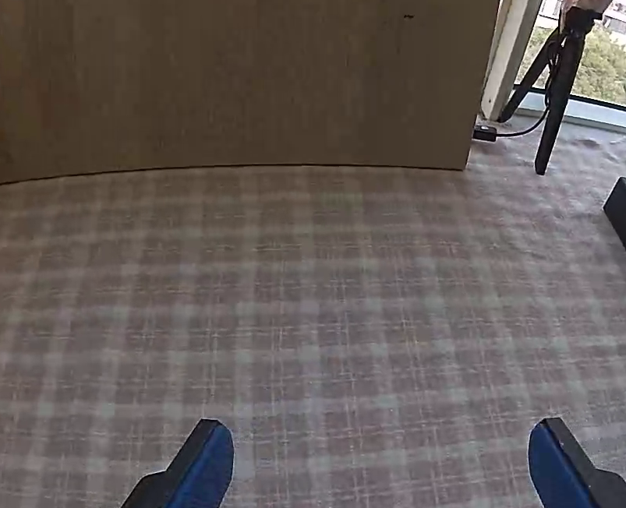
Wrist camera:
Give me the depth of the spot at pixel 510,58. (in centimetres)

Roughly 48.2 centimetres

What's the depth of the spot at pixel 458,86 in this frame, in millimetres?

Roughly 416 millimetres

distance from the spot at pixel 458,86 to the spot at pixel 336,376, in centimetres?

Roughly 28.8 centimetres

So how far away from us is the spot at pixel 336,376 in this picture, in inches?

Roughly 12.1 inches

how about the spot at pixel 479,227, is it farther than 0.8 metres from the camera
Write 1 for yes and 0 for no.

0

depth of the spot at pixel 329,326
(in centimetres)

Roughly 33.3 centimetres

